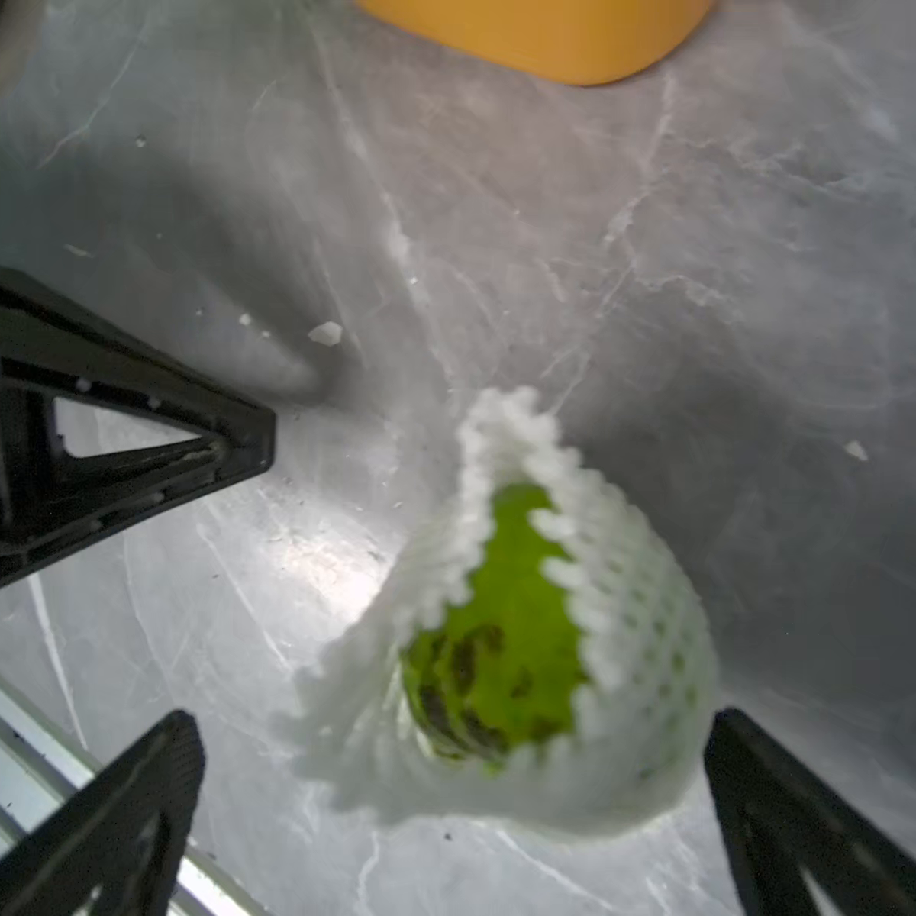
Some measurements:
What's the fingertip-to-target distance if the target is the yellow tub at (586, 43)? 6.8 inches
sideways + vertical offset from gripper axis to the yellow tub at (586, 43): 1.6 inches right / 4.7 inches up
